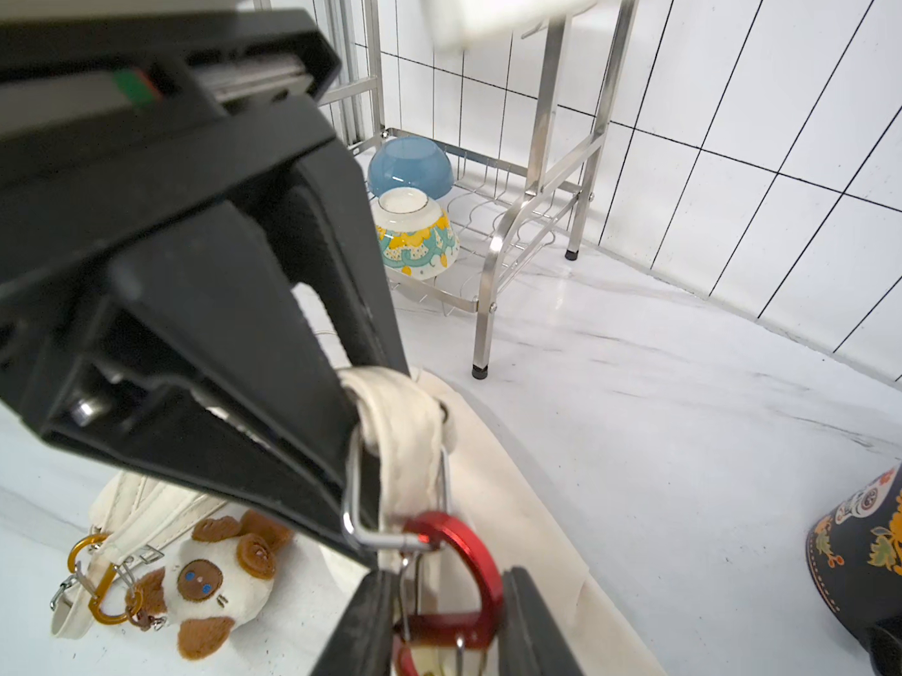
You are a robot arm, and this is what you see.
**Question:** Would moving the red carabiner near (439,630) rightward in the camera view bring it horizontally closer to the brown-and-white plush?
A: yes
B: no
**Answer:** B

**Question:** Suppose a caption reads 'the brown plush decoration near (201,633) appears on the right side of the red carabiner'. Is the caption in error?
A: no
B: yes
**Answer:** B

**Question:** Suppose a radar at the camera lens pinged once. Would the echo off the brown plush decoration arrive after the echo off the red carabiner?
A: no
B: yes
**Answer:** B

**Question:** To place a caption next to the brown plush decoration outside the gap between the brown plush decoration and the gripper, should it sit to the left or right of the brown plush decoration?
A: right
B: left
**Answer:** B

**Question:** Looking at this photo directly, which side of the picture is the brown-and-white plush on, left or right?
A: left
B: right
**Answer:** A

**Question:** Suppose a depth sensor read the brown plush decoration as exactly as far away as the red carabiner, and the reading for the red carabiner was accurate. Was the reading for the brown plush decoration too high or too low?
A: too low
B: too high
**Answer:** A

